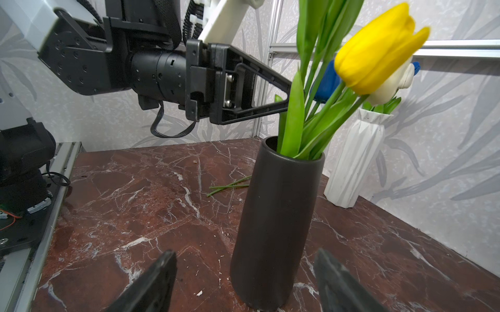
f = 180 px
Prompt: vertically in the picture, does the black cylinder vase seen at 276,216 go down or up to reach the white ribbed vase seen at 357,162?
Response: Up

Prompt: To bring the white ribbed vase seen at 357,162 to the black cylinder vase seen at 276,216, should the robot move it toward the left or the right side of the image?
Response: Left

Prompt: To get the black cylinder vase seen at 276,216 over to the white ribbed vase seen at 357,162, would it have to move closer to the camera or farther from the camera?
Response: Farther

